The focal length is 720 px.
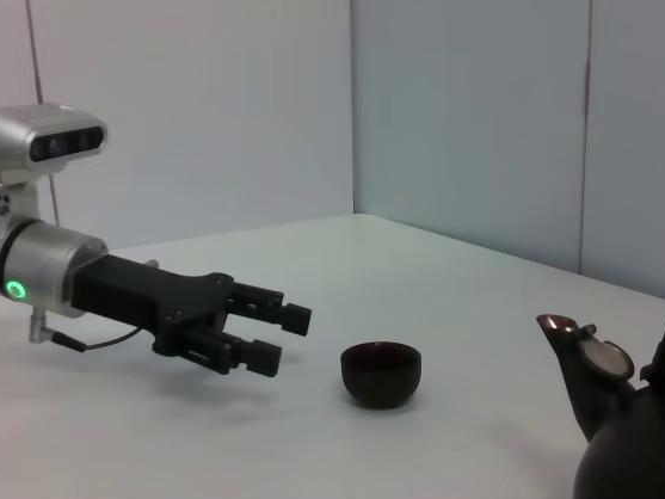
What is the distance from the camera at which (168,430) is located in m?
0.427

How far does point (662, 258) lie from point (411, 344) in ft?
0.819

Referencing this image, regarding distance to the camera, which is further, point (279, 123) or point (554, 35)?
point (279, 123)

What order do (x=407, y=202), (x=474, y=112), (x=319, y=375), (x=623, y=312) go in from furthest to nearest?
1. (x=407, y=202)
2. (x=474, y=112)
3. (x=623, y=312)
4. (x=319, y=375)

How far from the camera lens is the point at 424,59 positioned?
85.3 cm

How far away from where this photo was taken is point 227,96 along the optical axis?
0.887m

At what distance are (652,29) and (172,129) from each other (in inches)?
20.58

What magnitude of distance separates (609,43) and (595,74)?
0.030 m

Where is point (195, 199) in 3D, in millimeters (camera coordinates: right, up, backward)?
(-170, 61, -894)

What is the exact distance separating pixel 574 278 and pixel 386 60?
383 millimetres

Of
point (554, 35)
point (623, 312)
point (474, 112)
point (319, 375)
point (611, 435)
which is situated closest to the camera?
point (611, 435)

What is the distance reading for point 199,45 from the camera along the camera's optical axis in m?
0.857

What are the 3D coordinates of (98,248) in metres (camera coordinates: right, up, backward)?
(-0.153, 0.000, -0.474)

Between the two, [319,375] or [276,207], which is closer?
[319,375]

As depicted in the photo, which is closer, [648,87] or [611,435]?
[611,435]

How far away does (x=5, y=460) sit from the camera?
1.311ft

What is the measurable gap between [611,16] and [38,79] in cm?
57.2

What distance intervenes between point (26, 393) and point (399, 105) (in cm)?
58.4

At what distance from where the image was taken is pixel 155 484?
14.69 inches

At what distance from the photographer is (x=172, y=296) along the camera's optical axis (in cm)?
45.3

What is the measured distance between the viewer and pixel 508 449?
0.396m

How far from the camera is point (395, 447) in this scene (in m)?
0.402

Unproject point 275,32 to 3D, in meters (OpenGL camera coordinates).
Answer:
(-0.071, 0.270, -0.904)
